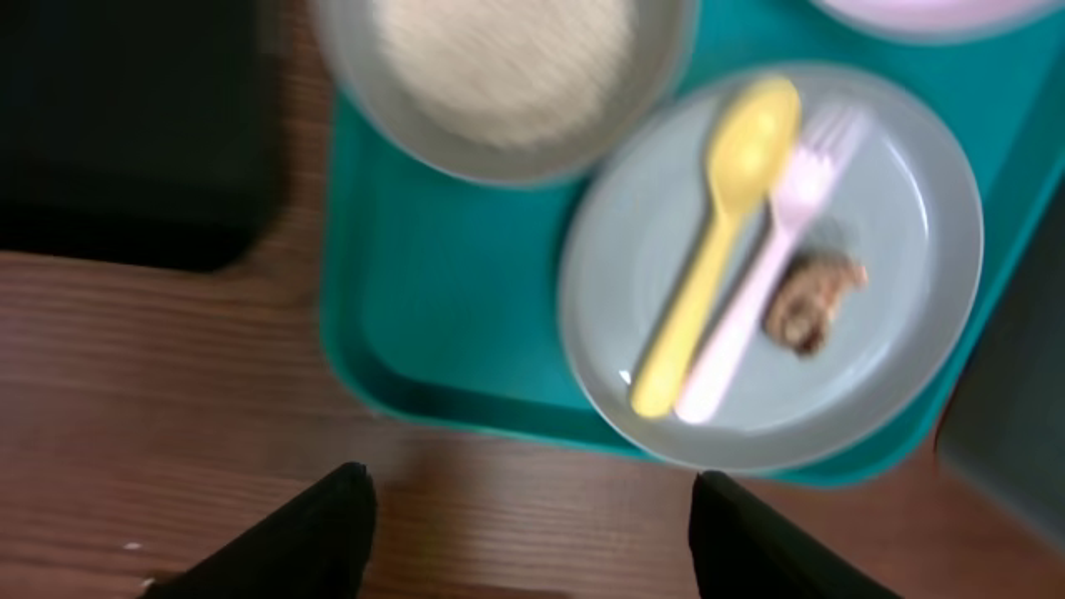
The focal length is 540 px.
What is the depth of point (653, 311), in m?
0.256
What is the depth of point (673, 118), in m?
0.217
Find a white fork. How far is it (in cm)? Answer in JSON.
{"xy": [834, 133], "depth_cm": 22.6}
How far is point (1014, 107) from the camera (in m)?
0.232
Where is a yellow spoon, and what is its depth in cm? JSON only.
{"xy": [749, 150], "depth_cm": 22.0}
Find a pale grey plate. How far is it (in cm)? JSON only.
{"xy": [804, 406], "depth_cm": 27.5}
